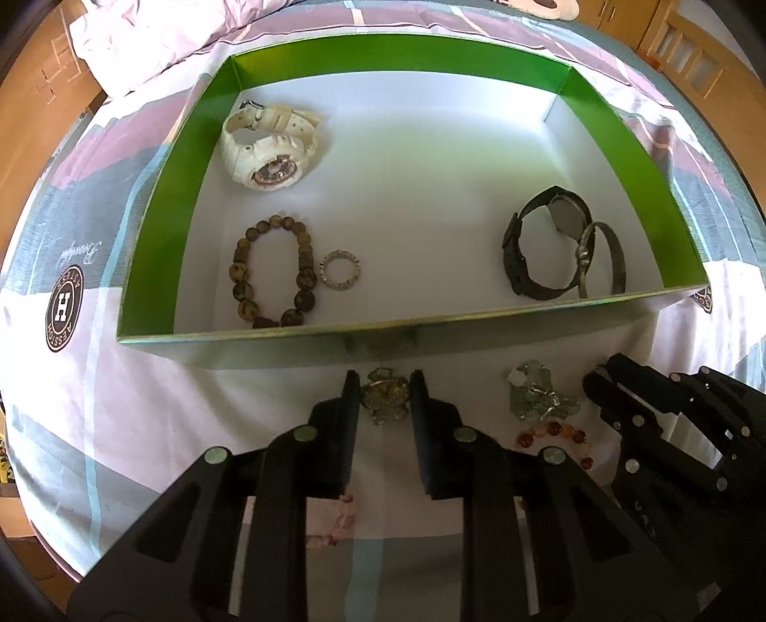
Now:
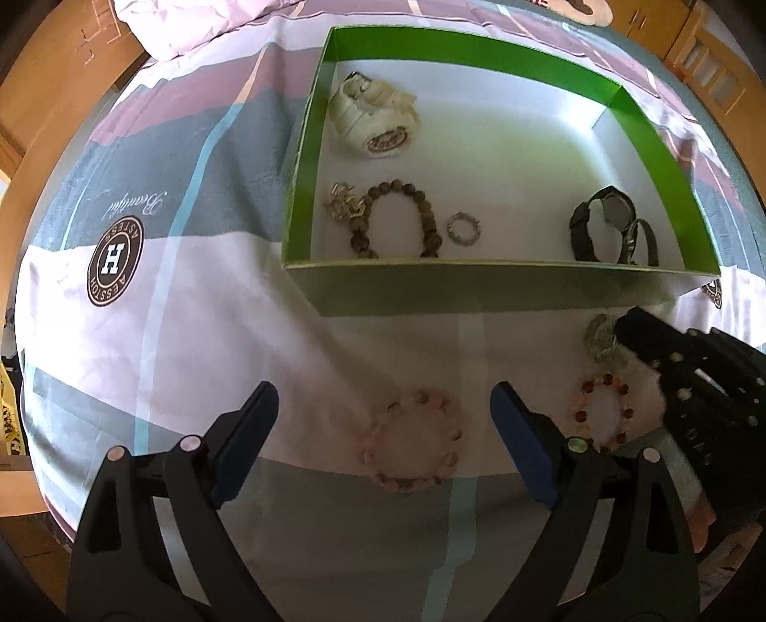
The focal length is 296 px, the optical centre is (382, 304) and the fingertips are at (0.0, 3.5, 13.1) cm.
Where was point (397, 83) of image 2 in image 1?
[309, 102]
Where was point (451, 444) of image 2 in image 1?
[344, 506]
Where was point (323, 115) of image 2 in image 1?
[207, 154]
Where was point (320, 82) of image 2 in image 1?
[205, 118]
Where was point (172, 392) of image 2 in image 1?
[107, 435]
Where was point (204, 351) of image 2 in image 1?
[126, 399]
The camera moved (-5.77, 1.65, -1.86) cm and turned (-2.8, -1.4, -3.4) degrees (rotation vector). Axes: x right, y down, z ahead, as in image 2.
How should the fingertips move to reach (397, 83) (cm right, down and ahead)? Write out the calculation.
In image 1: (309, 102)
Lens distortion: too large to triangulate
Estimated depth ≈ 20.0 cm
Right of the camera ≈ 1.2 cm
Down from the camera ≈ -18.9 cm
From the fingertips = (right, down, depth) − fingertips = (1.2, -18.9, 20.0) − (0.0, 3.5, 13.1) = (1.2, -22.4, 6.9) cm
Between the fingers? no
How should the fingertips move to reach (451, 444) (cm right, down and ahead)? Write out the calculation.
In image 1: (344, 506)
Lens distortion: too large to triangulate
Estimated depth ≈ 14.2 cm
Right of the camera ≈ 3.6 cm
Down from the camera ≈ 7.5 cm
From the fingertips = (right, down, depth) − fingertips = (3.6, 7.5, 14.2) − (0.0, 3.5, 13.1) = (3.6, 4.0, 1.1) cm
Between the fingers? no
